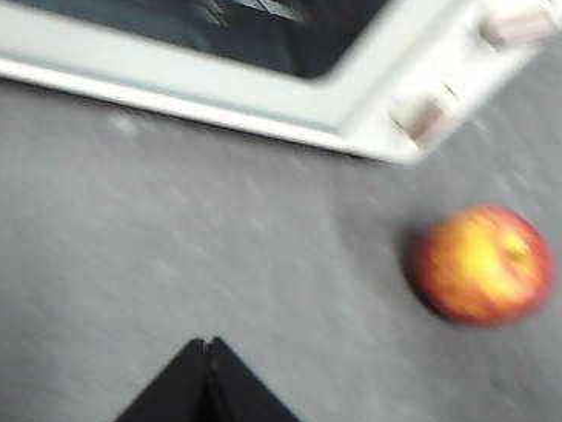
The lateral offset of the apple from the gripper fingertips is 0.167 m right.
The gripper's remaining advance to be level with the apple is 0.271 m.
